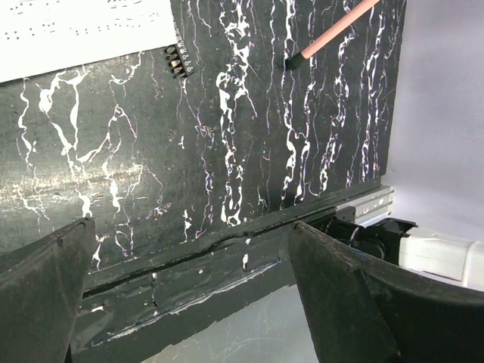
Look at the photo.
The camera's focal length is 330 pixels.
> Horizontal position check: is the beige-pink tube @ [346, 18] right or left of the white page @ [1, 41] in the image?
Right.
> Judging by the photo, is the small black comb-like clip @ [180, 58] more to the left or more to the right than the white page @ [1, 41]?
Right.
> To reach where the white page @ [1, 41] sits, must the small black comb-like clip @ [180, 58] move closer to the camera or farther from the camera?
Closer.
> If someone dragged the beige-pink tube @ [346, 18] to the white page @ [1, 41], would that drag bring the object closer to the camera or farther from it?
Closer.
